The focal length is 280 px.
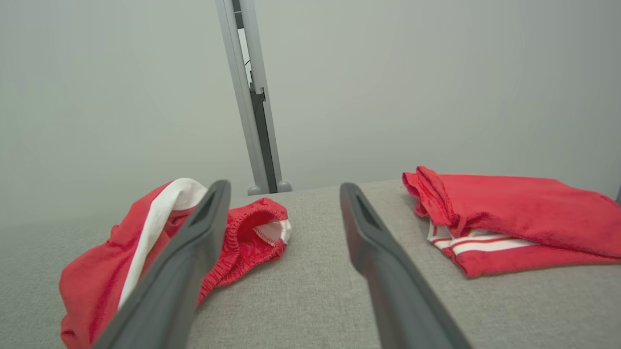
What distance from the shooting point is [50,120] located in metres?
0.676

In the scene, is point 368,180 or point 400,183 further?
point 368,180

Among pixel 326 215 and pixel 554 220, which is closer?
pixel 554 220

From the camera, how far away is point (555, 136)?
764mm

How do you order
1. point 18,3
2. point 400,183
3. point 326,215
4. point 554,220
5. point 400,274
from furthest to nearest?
point 18,3
point 400,183
point 326,215
point 554,220
point 400,274

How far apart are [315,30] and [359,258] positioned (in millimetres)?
656

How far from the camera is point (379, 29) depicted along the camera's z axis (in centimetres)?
64.3

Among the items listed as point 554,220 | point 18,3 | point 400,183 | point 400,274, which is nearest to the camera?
point 400,274

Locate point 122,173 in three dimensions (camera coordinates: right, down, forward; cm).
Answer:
(-52.8, -0.2, 74.3)

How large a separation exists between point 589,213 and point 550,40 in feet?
1.952

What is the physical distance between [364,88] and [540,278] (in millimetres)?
540

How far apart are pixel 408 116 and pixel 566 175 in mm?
500

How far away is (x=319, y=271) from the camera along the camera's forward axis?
273 millimetres

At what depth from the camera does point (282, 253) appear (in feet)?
0.984

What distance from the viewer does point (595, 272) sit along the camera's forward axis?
250 mm

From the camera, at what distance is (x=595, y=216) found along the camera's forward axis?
0.281 m

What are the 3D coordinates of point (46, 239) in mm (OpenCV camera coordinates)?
(-412, 103, 394)

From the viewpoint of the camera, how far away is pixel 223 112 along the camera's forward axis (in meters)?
0.693

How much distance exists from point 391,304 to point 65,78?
89.6 cm

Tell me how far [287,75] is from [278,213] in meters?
0.469

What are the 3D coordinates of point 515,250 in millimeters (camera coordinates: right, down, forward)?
(186, 70, 264)

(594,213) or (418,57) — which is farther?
(418,57)

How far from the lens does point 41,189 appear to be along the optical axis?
749 millimetres
